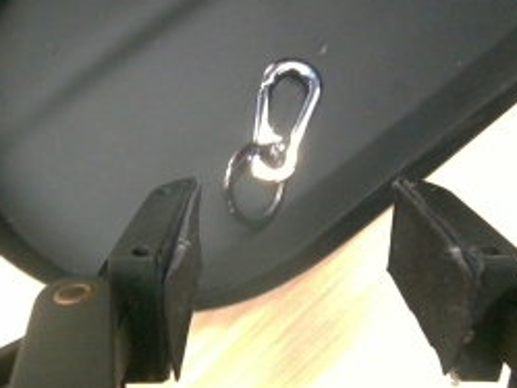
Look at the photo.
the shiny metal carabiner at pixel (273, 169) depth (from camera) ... 17.1 cm
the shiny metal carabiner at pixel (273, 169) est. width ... 2.0 cm
